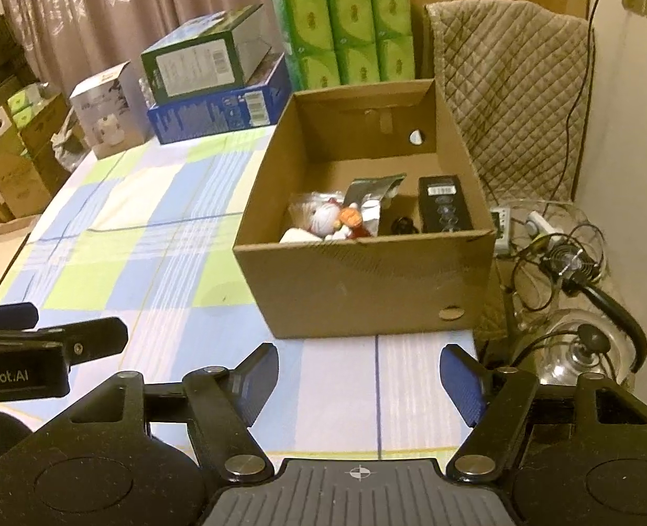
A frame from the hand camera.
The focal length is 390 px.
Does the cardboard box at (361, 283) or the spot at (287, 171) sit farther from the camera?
the spot at (287, 171)
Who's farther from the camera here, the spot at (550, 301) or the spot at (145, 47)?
the spot at (145, 47)
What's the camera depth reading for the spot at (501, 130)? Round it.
32 inches
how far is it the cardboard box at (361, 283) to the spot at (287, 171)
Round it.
9 inches
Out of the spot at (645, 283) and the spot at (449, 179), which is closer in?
the spot at (449, 179)
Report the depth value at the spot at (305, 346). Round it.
15 inches
